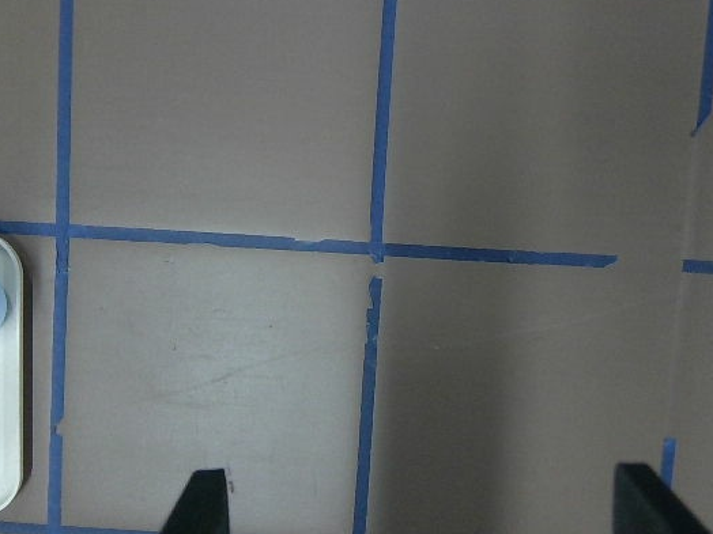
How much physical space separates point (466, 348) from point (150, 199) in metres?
0.27

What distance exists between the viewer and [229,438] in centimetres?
50.3

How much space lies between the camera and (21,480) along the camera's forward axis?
502mm

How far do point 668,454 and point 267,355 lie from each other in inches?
12.94

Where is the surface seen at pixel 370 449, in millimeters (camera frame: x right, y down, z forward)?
(11, 144, 503)

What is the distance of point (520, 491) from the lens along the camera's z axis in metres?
0.51

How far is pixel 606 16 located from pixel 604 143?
3.74 inches

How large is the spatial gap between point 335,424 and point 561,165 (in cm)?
26.8

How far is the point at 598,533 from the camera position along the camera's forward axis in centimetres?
50.8

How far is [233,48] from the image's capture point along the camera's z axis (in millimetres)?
475

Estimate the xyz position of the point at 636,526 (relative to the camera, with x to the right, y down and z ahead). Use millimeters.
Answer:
(60, 55, 134)

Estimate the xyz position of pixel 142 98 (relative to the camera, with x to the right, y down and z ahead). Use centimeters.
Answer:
(-16.2, -12.8, 47.9)

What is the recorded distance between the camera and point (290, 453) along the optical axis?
503mm

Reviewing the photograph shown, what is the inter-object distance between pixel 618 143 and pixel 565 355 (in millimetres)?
169

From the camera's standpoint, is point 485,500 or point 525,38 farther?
point 485,500

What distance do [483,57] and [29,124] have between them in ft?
1.14

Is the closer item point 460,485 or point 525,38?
point 525,38

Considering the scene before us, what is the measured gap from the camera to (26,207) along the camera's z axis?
487mm

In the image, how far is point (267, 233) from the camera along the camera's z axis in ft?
1.60

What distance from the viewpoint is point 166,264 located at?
49.1cm
